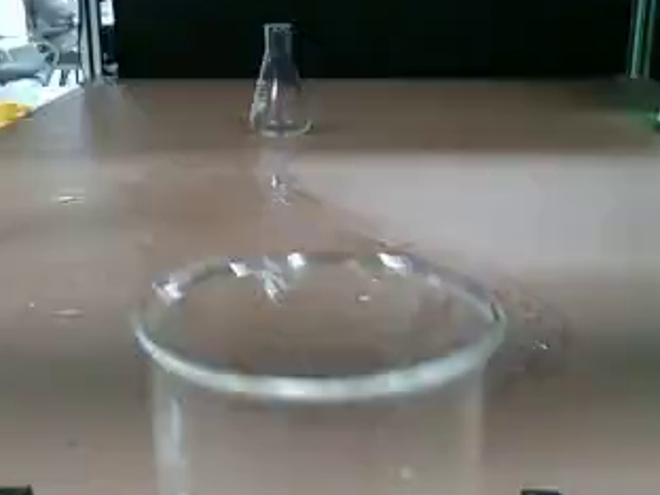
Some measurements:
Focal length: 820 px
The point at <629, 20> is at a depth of 176.5 centimeters.
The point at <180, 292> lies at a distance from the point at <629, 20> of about 175.5 centimeters.
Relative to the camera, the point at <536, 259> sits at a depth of 61.6 centimeters.
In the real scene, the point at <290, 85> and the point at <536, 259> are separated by 58.3 centimeters, point to point.
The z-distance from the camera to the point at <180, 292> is 23.2 centimeters.
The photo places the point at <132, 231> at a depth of 68.2 centimeters.
